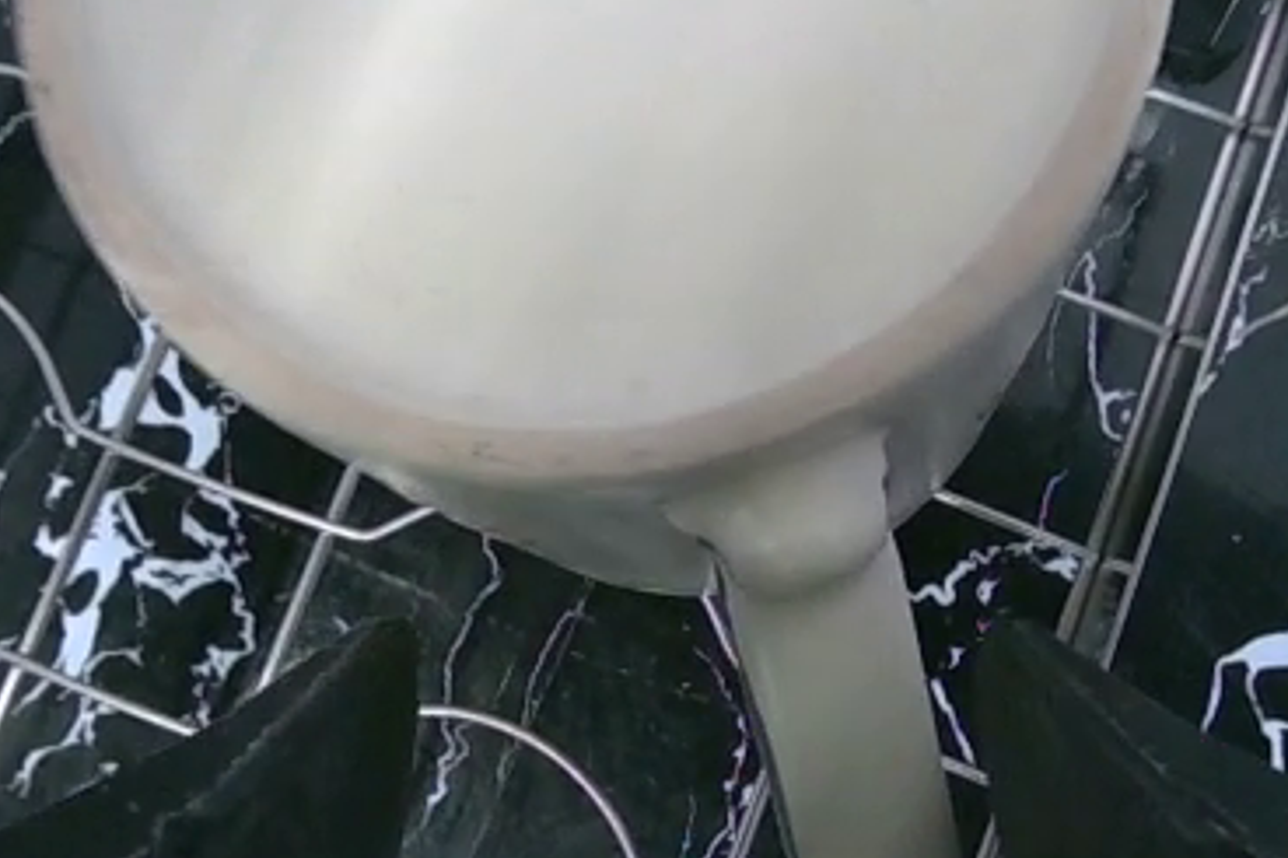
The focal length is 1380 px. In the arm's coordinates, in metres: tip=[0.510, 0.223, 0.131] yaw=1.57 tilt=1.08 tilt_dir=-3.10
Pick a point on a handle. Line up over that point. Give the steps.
Handle: pixel (803, 534)
Spot straight below the gripper: (748, 704)
Offset right in the image: about 0.012 m
Offset up in the image: about 0.006 m
Image right, in the arm's axes = (cos(yaw), sin(yaw)) = (cos(1.57), sin(1.57)) = (0.001, 1.000)
Image up, in the arm's axes = (-sin(yaw), cos(yaw)) = (-1.000, 0.001)
Move = offset right * image right + offset up * image up = 0.012 * (0.001, 1.000) + 0.006 * (-1.000, 0.001) = (-0.006, 0.012) m
Target = tip + move = (0.510, 0.223) + (-0.006, 0.012) = (0.504, 0.235) m
Distance to move = sqrt((-0.006)^2 + 0.012^2) = 0.013 m
Already lined up (within 0.02 m)? 0.013 < 0.02, so yes
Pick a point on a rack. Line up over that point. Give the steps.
Rack: pixel (1244, 113)
Spot straight below the gripper: (748, 704)
Offset right in the image: about 0.101 m
Offset up in the image: about 0.114 m
Image right, in the arm's axes = (cos(yaw), sin(yaw)) = (cos(1.57), sin(1.57)) = (0.001, 1.000)
Image up, in the arm's axes = (-sin(yaw), cos(yaw)) = (-1.000, 0.001)
Move = offset right * image right + offset up * image up = 0.101 * (0.001, 1.000) + 0.114 * (-1.000, 0.001) = (-0.114, 0.101) m
Target = tip + move = (0.510, 0.223) + (-0.114, 0.101) = (0.396, 0.324) m
Distance to move = sqrt((-0.114)^2 + 0.101^2) = 0.152 m
Already lined up (within 0.02 m)? 0.152 >= 0.02, so no
